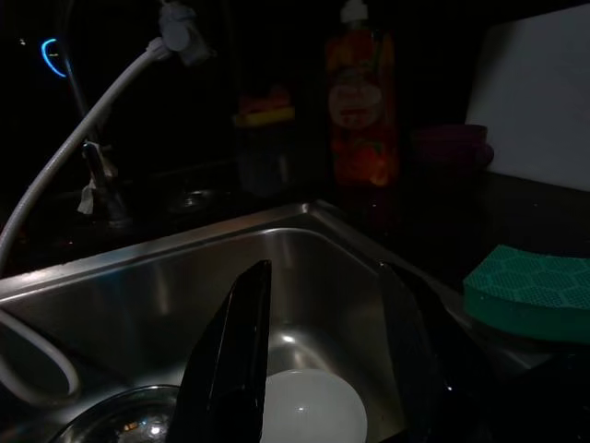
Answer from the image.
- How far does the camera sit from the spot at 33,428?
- around 42.2 cm
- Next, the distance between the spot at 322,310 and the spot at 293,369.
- around 8.1 cm
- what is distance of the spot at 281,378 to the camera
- around 43.6 cm
